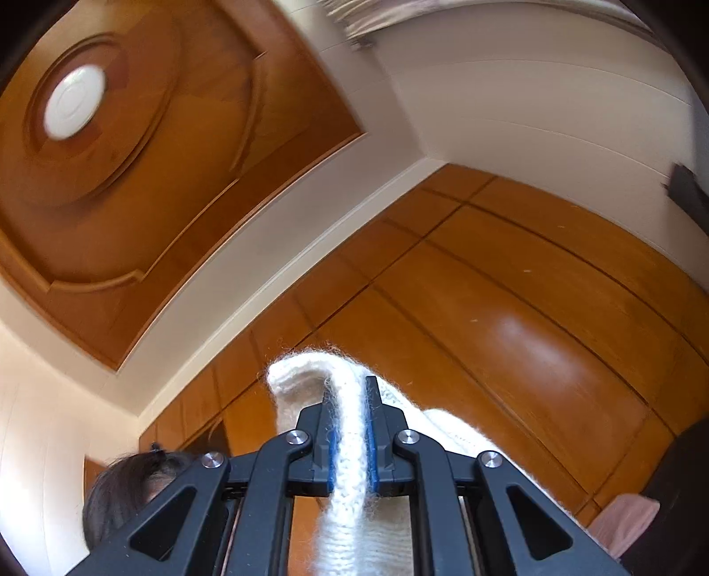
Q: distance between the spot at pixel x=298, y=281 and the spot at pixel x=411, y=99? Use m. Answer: 1.537 metres
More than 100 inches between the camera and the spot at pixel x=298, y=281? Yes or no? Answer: no
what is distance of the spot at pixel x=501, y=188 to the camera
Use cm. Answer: 133.7 centimetres
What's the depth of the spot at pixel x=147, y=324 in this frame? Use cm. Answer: 171.6 centimetres
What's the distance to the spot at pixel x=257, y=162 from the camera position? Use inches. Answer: 62.2 inches
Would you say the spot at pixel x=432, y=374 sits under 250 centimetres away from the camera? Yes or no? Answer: yes
